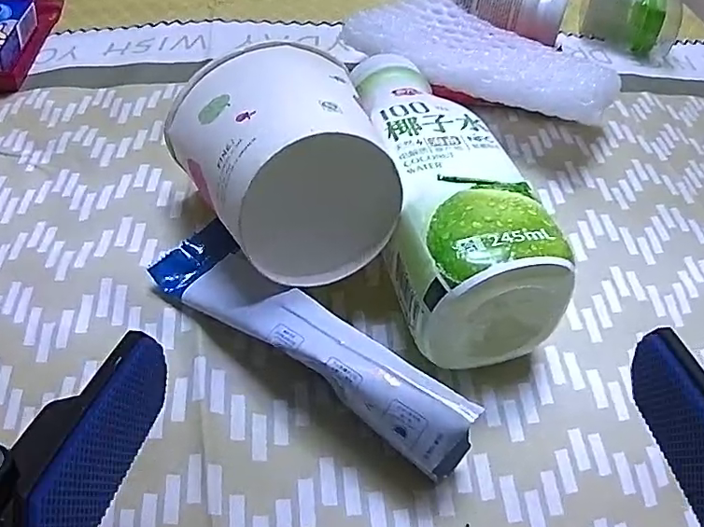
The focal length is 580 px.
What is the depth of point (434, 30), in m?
0.329
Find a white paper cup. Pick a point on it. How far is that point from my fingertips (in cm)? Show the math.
Where the fingertips would meet: at (390, 332), depth: about 13.1 cm
White paper cup: at (270, 133), depth: about 16.8 cm
Ahead = object depth - fingertip depth = 16.8 - 13.1 = 3.7 cm
Right of the fingertips: about -3.6 cm
Down from the fingertips: about -4.9 cm
Distance = sqrt(ahead^2 + right^2 + down^2) = sqrt(3.7^2 + (-3.6)^2 + (-4.9)^2) = 7.1 cm
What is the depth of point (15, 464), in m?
0.061
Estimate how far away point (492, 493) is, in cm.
16.2
